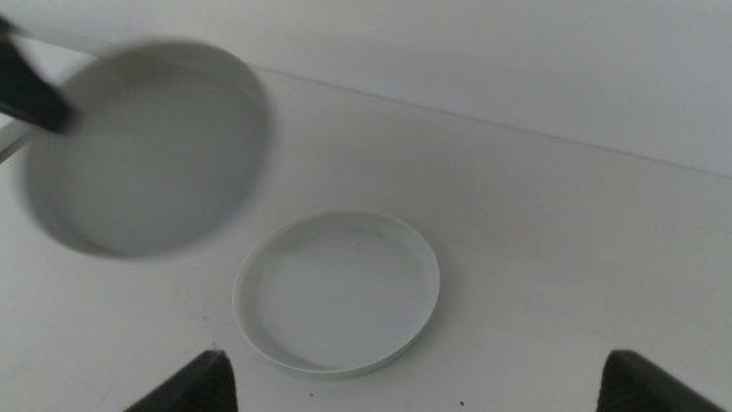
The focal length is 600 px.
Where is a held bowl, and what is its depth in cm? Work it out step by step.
Position in the image: (141, 147)
Endpoints: (94, 254), (207, 45)
Span in the image = sqrt((207 - 94)^2 + (254 - 45)^2) = 238 px
Real span ≈ 17.3 cm
Distance from the camera = focal length * real span / span in the image = 600 * 17.3 / 238 = 43.6 cm
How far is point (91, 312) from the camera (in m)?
0.56
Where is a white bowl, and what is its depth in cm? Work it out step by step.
Position in the image: (339, 291)
Endpoints: (238, 319), (439, 269)
Span in the image = sqrt((439 - 238)^2 + (319 - 269)^2) = 207 px
Real span ≈ 18.5 cm
Distance from the camera = focal length * real span / span in the image = 600 * 18.5 / 207 = 53.6 cm
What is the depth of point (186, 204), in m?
0.42
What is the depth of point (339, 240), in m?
0.59
